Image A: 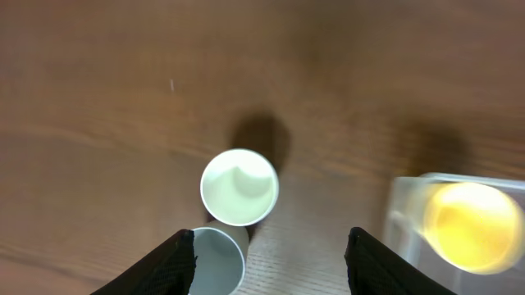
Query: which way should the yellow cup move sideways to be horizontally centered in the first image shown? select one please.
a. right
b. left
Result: b
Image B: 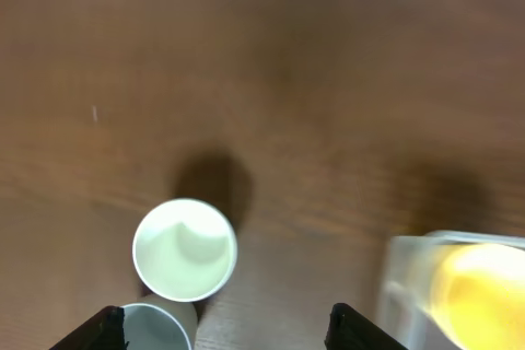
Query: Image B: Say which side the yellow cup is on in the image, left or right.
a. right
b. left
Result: a
